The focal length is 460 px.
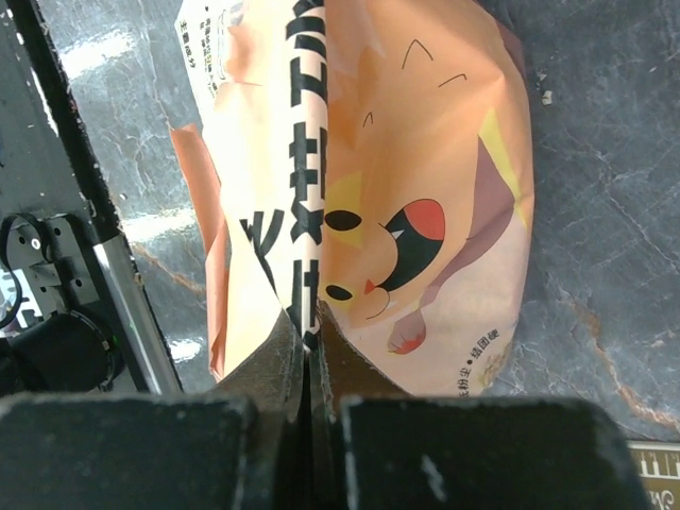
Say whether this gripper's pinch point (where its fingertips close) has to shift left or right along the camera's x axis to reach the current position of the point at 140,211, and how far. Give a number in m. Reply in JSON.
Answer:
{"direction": "left", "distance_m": 0.124}

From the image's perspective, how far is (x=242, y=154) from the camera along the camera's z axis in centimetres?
11.3

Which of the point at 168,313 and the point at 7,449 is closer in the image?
the point at 7,449

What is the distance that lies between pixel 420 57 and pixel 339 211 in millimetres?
51

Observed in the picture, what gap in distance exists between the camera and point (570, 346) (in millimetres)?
246

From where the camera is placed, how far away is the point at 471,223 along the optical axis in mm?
152

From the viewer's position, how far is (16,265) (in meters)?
0.345

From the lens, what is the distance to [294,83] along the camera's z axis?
0.100 metres

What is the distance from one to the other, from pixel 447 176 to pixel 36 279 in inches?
13.24

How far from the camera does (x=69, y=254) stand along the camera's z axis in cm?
32.6

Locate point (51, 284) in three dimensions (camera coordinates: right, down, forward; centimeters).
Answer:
(-22.4, 2.3, 34.1)

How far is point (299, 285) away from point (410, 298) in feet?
0.214

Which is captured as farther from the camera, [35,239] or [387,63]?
[35,239]

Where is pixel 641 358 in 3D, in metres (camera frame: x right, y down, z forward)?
(0.151, 0.052, 0.237)

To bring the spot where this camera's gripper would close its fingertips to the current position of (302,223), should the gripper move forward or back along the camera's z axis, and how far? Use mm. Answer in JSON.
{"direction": "back", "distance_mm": 49}

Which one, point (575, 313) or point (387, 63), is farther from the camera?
point (575, 313)

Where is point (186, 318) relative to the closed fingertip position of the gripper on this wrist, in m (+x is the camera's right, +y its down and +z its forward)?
(-0.099, 0.027, 0.171)

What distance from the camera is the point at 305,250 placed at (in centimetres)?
10.1

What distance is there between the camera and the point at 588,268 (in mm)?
230

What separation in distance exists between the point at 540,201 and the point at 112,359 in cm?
30.9

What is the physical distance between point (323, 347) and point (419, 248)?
0.062 m

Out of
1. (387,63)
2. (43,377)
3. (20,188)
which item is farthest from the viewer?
(20,188)

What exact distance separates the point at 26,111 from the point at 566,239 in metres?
0.347

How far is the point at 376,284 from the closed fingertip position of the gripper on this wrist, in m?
0.024

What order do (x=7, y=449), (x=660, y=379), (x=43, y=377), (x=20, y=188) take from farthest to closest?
(x=20, y=188), (x=43, y=377), (x=660, y=379), (x=7, y=449)

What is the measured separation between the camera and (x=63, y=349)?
0.987ft

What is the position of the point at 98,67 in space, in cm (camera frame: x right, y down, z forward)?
(-15.0, -11.7, 27.5)
